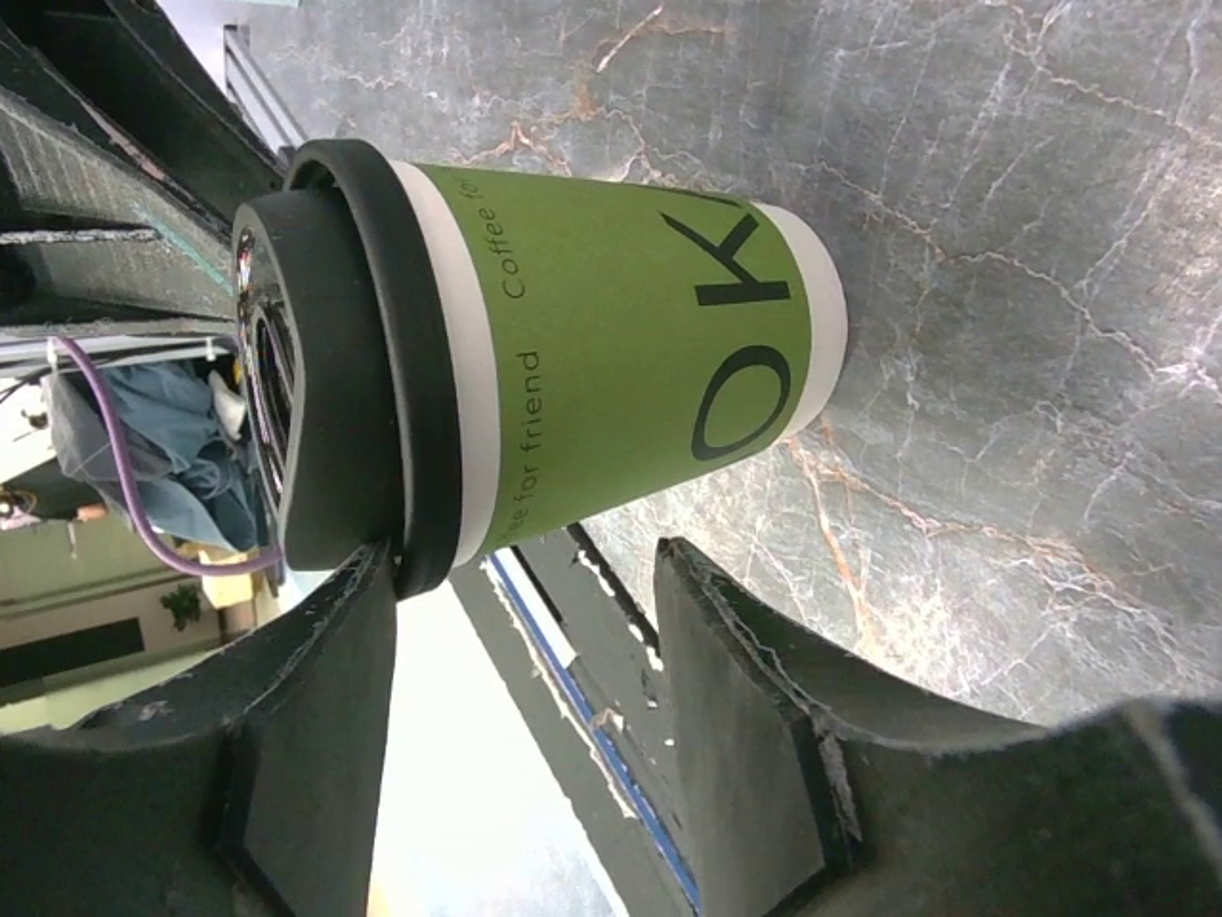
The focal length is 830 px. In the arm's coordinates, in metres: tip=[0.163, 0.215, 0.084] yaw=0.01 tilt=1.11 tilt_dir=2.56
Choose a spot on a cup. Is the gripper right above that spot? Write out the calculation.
Cup: at (537, 342)
Going straight down, the gripper lands at: (533, 554)
Error right in the image: about -0.002 m
Error up in the image: about 0.039 m
Image right, in the arm's axes = (cos(yaw), sin(yaw)) = (cos(0.01), sin(0.01)) = (1.000, 0.010)
Image up, in the arm's axes = (-sin(yaw), cos(yaw)) = (-0.010, 1.000)
Move = error right * image right + error up * image up = -0.002 * (1.000, 0.010) + 0.039 * (-0.010, 1.000) = (-0.002, 0.039) m
Goal = tip + move = (0.163, 0.215) + (-0.002, 0.039) = (0.161, 0.254) m
Length of the move = sqrt((-0.002)^2 + 0.039^2) = 0.039 m
Lined up (within 0.02 m)? 0.039 >= 0.02, so no
